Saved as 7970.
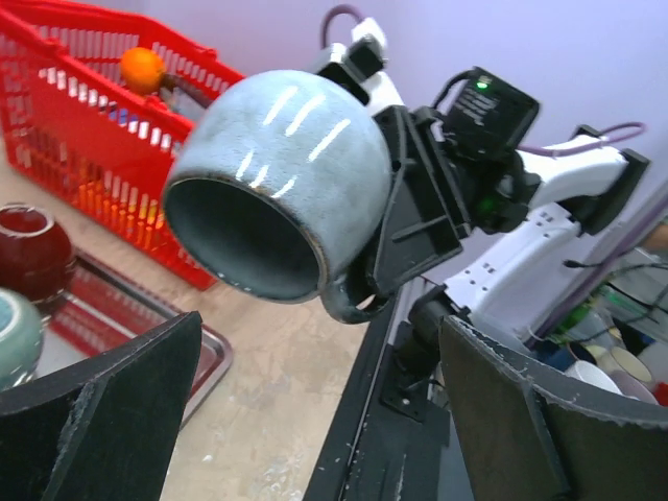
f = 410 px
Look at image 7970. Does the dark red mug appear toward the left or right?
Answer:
Left
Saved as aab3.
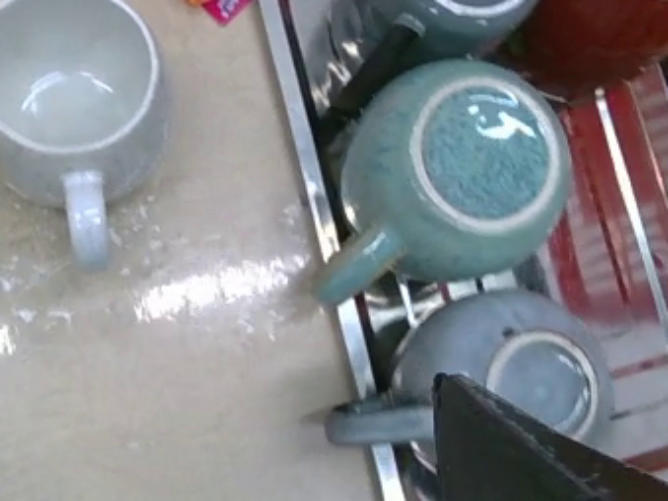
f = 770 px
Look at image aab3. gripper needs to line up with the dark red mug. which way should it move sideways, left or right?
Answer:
Right
